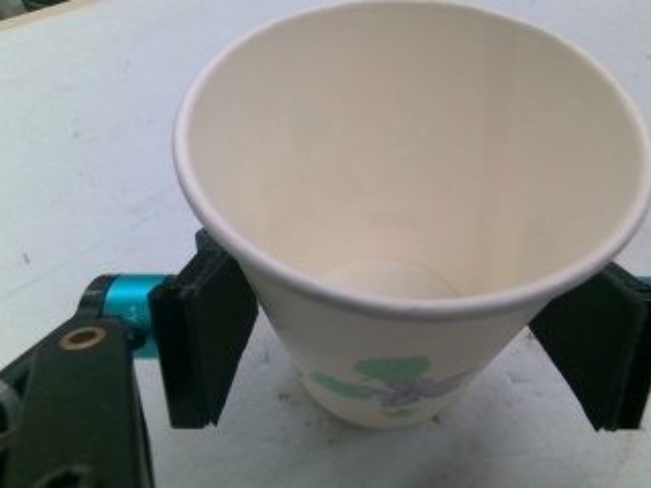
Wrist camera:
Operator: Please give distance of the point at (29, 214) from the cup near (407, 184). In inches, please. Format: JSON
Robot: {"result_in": 5.9}
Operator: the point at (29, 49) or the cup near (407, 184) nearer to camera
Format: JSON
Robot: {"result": "cup near (407, 184)"}
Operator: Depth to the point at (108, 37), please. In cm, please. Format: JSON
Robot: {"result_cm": 26.5}
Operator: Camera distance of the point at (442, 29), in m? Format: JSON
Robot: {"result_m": 0.090}
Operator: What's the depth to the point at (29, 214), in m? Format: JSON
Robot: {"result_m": 0.174}
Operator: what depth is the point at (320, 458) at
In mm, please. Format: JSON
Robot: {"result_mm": 112}
